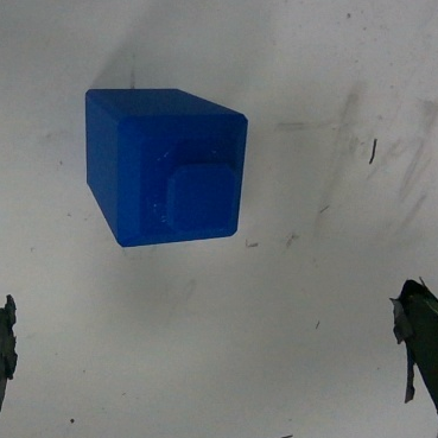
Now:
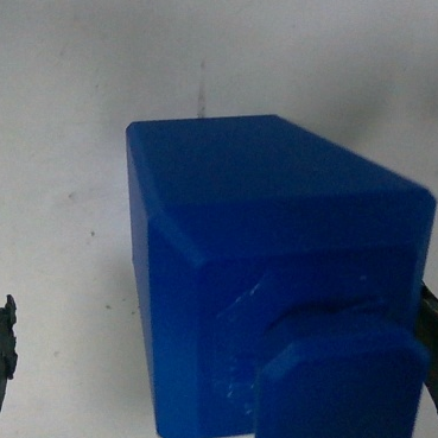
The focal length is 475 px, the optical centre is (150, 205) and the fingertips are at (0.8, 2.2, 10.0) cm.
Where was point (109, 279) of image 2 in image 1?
[71, 195]
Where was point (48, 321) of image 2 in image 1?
[29, 224]
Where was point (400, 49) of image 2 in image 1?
[250, 52]
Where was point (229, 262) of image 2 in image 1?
[153, 142]
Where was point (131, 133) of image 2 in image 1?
[90, 94]
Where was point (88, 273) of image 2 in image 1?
[57, 190]
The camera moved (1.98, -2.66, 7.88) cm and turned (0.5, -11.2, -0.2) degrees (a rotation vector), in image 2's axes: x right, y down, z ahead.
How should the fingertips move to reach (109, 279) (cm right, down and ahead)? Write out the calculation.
Match in image 1: (71, 195)
Lens distortion: small
Corrected for the turn = (71, 195) rotated by (-0.5, 11.2, 0.2) degrees = (165, 199)
Parallax in y = 199 - 279 = -80 px
Pixels from centre = 199 - 205 = -6 px
Depth = (focal length * move down - pixels from centre * move ahead) / parallax = (475 * (-2.66) - (-6) * 7.88) / (-80) = (-1263.5 - (-47.28)) / (-80) = -1216.22 / (-80) = 15.2 cm
Right of the camera = (x - centre x) * depth / focal length = (109 - 150) * 15.2 / 475 = -1.3 cm
Down from the camera = (y - centre y) * depth / focal length = (279 - 205) * 15.2 / 475 = 2.4 cm
Offset = (right, down, depth) - fingertips = (-1.3, 2.4, 15.2) - (0.8, 2.2, 10.0) = (-2.1, 0.2, 5.2) cm
Is that point where the fingertips would close? no
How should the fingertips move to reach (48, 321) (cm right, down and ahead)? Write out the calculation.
Match in image 1: (29, 224)
Lens distortion: small
Corrected for the turn = (29, 224) rotated by (-0.5, 11.2, 0.2) degrees = (124, 227)
Parallax in y = 227 - 321 = -94 px
Pixels from centre = 227 - 205 = 22 px
Depth = (focal length * move down - pixels from centre * move ahead) / parallax = (475 * (-2.66) - 22 * 7.88) / (-94) = (-1263.5 - 173.36) / (-94) = -1436.86 / (-94) = 15.3 cm
Right of the camera = (x - centre x) * depth / focal length = (48 - 150) * 15.3 / 475 = -3.3 cm
Down from the camera = (y - centre y) * depth / focal length = (321 - 205) * 15.3 / 475 = 3.7 cm
Offset = (right, down, depth) - fingertips = (-3.3, 3.7, 15.3) - (0.8, 2.2, 10.0) = (-4.1, 1.5, 5.3) cm
Is that point where the fingertips would close? no
